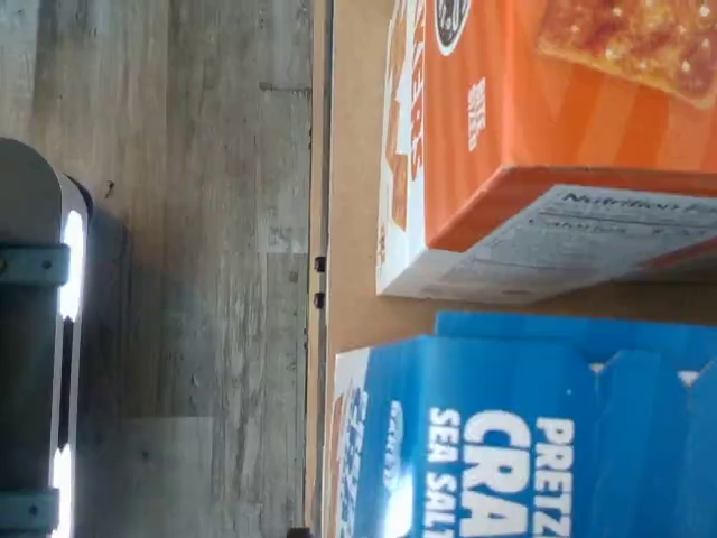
**Question:** Camera distance of the tan shelf board near x=353, y=167?
(A) 33.0 centimeters
(B) 17.2 centimeters
(C) 9.0 centimeters
**Answer:** A

**Question:** Estimate depth: the point at x=108, y=462.
(A) 67.8 centimeters
(B) 47.0 centimeters
(C) 97.8 centimeters
**Answer:** C

**Question:** Tell me how far into the scene the point at x=383, y=309 sits, measured from the camera.
(A) 17.0 centimeters
(B) 32.1 centimeters
(C) 4.8 centimeters
(D) 9.0 centimeters
**Answer:** B

